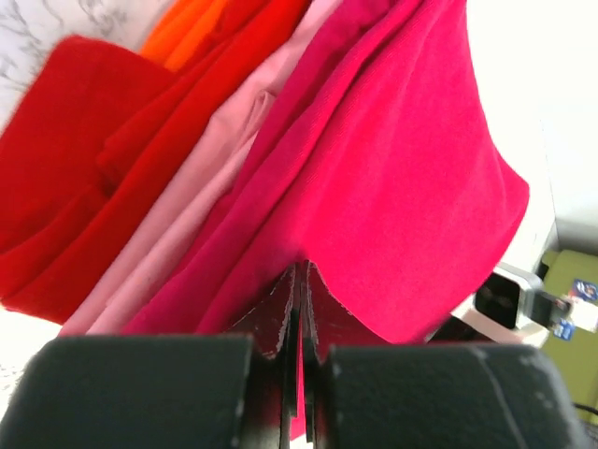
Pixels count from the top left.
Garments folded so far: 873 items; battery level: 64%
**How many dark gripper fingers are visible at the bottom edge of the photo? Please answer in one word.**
Two

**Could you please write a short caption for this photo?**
A dark gripper reaches toward brightly colored fabrics spread across a pale surface.

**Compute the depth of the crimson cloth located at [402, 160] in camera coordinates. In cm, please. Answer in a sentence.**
In this image, the depth of the crimson cloth located at [402, 160] is roughly 17.8 cm.

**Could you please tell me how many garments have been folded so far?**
So far, 873 items have been folded.

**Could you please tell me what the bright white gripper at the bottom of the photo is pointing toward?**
The gripper is actually dark rather than white, and it is pointing toward the fabric.

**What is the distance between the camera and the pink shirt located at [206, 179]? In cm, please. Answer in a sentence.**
By my estimate, the pink shirt located at [206, 179] is 13.8 cm from the camera.

